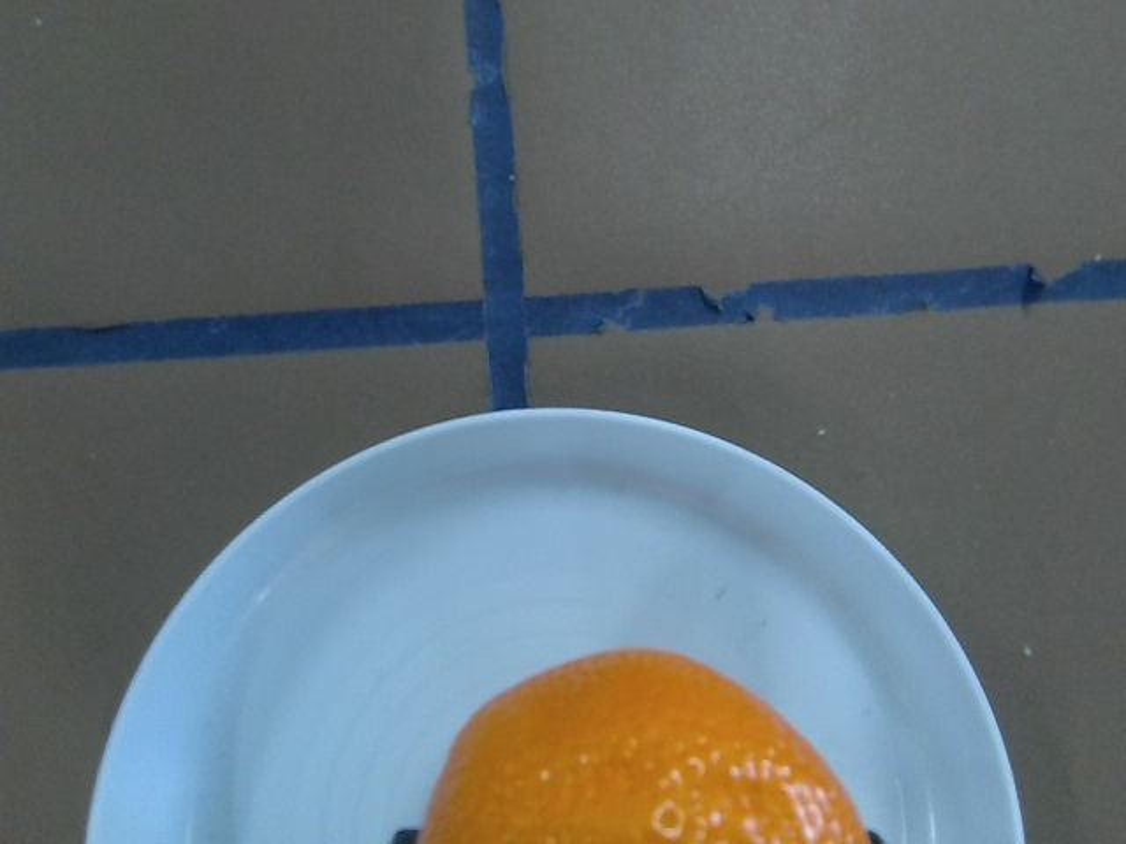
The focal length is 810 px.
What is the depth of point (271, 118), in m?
0.199
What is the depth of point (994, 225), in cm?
19.5
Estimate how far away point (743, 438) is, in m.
0.191
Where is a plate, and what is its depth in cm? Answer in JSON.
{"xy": [479, 552], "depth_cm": 18.4}
